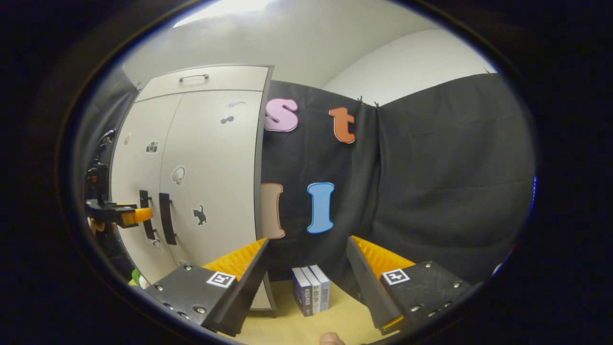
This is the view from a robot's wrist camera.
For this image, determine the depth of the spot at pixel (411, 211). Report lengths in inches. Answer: about 25.2 in
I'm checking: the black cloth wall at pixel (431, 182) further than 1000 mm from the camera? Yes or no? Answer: no
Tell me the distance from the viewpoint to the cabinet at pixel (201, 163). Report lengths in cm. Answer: about 33.3 cm
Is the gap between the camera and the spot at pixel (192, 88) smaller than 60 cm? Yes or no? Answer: yes
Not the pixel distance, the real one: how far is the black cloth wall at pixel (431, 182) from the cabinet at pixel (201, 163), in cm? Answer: about 90.1 cm
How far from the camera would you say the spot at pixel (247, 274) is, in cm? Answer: about 7.9 cm
